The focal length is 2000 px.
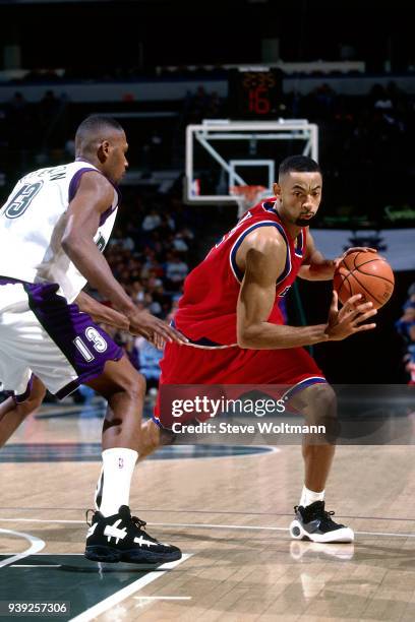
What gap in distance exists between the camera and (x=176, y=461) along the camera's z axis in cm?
1584

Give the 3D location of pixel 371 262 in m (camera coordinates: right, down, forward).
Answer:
(0.78, -0.23, 9.43)

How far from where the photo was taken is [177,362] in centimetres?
989

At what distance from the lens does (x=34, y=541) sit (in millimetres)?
9471

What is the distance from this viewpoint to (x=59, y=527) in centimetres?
1018

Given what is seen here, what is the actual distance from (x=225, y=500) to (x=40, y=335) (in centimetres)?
393

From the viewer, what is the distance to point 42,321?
828 centimetres

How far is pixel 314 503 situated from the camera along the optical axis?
9.76 metres

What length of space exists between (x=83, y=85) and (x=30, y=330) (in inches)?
1424

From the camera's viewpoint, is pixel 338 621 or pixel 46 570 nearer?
pixel 338 621

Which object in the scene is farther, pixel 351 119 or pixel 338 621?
pixel 351 119

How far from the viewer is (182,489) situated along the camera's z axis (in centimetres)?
1286

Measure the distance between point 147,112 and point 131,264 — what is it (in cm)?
1013

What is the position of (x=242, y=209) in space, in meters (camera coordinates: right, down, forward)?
(0.45, -1.30, 25.67)

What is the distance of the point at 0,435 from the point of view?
9.13 m

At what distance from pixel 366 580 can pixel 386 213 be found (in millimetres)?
23804

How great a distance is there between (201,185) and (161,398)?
18.5m

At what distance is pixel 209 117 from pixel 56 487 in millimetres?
26211

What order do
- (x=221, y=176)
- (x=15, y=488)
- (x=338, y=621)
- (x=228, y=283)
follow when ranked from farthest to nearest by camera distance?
(x=221, y=176) → (x=15, y=488) → (x=228, y=283) → (x=338, y=621)

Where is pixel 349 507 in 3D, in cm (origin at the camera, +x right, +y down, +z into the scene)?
(81, 112, 1139)

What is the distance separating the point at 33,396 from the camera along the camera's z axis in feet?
30.1

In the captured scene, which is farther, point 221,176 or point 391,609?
point 221,176

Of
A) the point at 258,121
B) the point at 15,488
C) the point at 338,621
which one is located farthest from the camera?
the point at 258,121
